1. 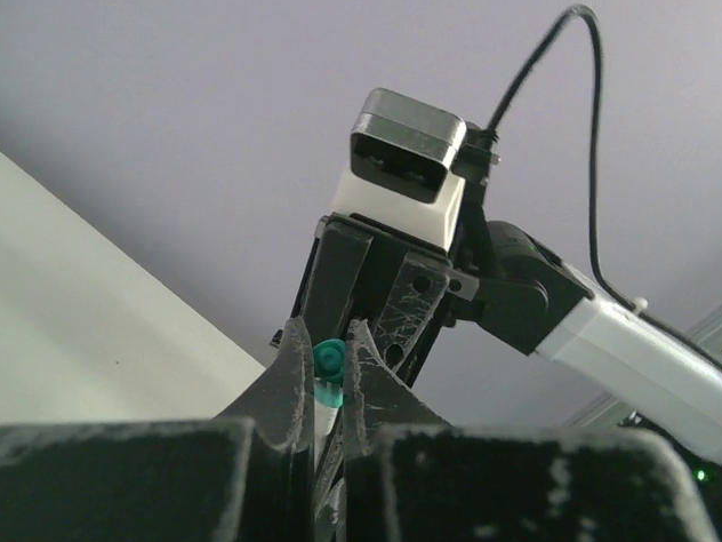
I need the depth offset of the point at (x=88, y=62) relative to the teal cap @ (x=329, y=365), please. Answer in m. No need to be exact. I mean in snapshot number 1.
0.52
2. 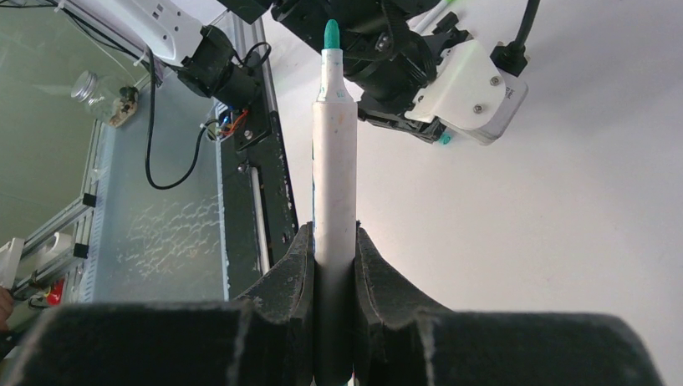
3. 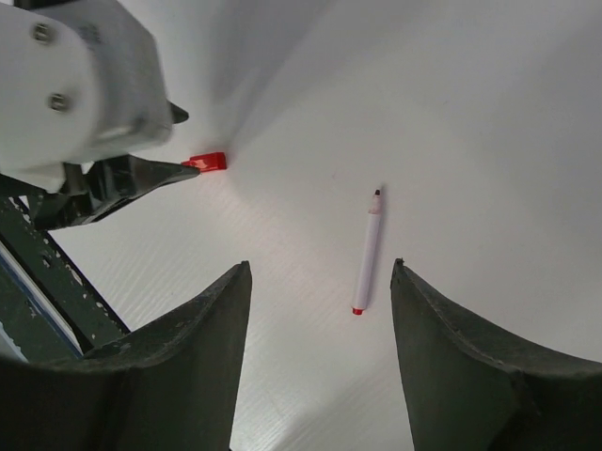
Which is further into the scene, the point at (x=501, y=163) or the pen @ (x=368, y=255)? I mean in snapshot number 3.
pen @ (x=368, y=255)
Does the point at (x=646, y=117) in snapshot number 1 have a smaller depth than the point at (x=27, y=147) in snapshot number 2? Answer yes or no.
yes
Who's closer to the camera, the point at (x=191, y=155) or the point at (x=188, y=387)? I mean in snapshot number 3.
point at (x=188, y=387)
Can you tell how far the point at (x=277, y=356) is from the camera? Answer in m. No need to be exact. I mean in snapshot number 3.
0.31
